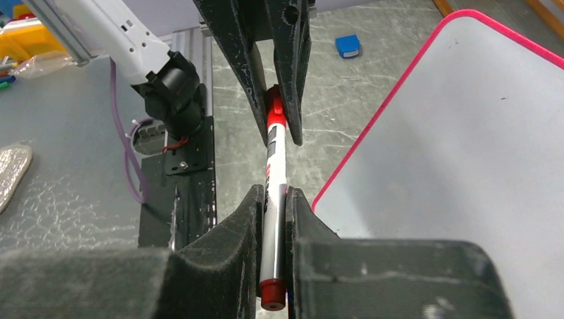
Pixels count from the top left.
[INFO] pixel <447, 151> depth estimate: 11.1 inches
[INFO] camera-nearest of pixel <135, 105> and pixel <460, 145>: Pixel <460, 145>
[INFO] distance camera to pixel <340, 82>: 23.6 inches
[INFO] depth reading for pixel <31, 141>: 24.6 inches
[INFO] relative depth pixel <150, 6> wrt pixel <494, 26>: 17.2 inches
